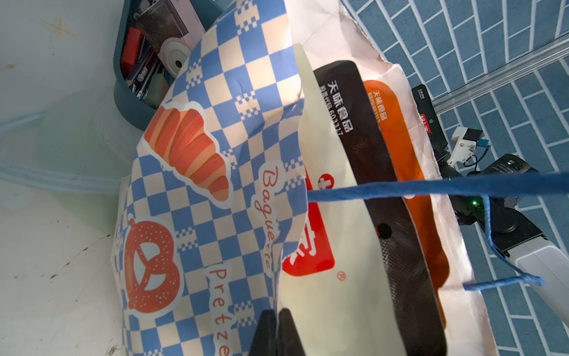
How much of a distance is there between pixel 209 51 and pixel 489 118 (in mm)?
792

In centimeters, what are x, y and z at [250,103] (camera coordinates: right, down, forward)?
(-1.9, -3.7, 12.1)

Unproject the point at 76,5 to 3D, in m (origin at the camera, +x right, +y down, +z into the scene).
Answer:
(-0.267, -0.206, 0.283)

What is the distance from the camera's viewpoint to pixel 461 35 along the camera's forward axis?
519 millimetres

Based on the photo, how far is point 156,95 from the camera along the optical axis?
0.28m

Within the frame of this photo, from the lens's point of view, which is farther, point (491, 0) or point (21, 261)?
point (491, 0)

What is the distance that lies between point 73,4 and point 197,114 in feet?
1.03

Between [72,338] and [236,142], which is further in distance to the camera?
[72,338]

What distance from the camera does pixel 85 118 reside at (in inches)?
9.92

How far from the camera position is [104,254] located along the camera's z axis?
0.744 feet

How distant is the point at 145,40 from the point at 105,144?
143 mm

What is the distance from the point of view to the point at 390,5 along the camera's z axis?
44.0cm

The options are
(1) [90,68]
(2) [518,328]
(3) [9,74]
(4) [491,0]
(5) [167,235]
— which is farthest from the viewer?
(2) [518,328]

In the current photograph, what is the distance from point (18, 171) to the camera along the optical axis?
0.20 m

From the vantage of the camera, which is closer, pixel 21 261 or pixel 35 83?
pixel 21 261

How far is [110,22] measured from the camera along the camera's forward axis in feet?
1.01

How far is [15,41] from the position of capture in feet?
0.75

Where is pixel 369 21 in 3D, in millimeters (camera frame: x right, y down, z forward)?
(168, -292, 465)

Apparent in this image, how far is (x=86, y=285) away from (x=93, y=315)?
2.7cm

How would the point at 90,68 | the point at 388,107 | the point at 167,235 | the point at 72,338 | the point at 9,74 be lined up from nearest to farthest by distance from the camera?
the point at 167,235 < the point at 388,107 < the point at 72,338 < the point at 9,74 < the point at 90,68

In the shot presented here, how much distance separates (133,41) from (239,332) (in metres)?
0.34

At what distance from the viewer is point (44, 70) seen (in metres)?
0.24

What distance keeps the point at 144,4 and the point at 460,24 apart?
1.964 ft
